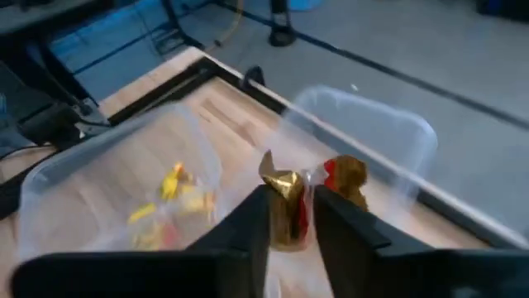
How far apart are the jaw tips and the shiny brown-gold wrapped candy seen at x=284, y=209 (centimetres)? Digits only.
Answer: 1.1
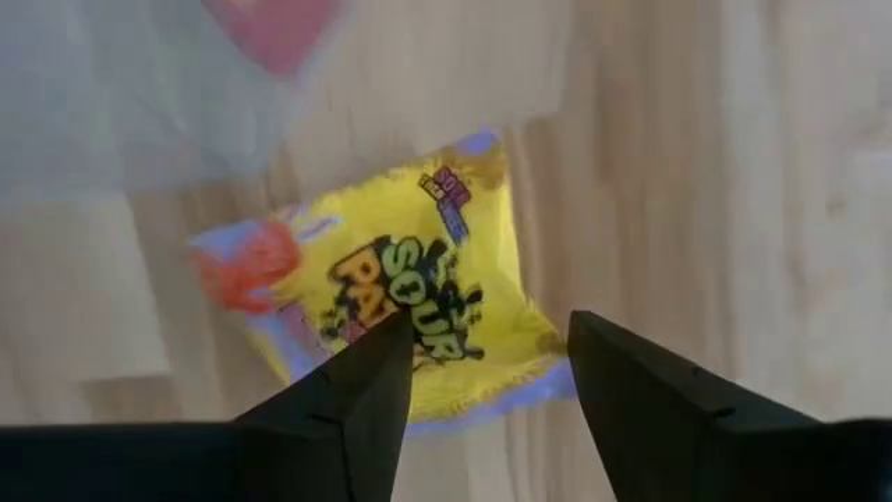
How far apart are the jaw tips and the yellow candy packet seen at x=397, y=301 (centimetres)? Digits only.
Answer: 2.6
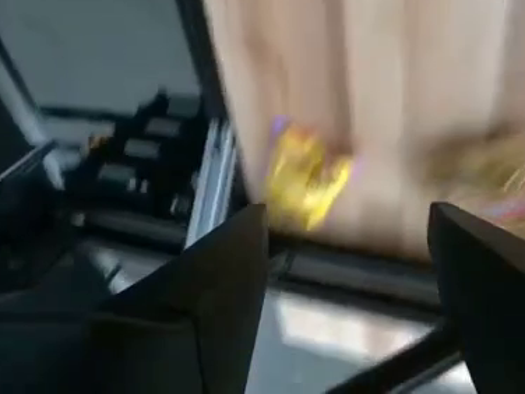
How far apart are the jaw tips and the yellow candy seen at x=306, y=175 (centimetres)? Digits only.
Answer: 23.1
